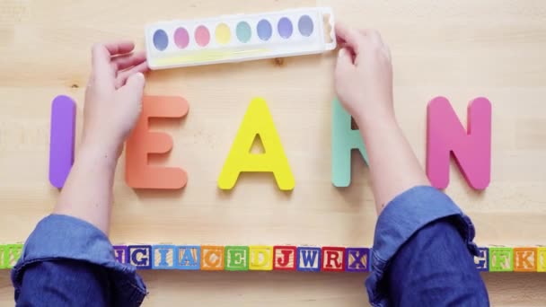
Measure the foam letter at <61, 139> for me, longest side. Somewhere around 4.1 inches.
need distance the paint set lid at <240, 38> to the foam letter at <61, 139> approx 9.3 inches
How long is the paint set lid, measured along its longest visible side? It's 8.4 inches long.
